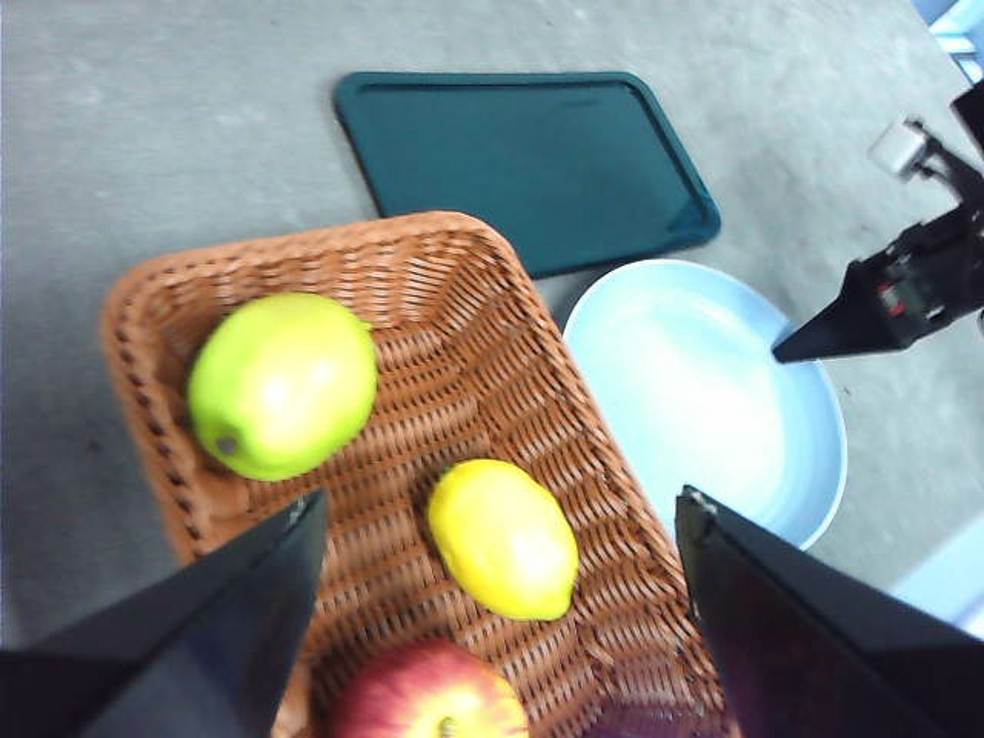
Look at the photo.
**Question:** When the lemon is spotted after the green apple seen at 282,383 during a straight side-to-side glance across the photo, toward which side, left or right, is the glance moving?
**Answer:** right

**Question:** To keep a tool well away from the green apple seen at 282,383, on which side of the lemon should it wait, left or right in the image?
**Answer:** right

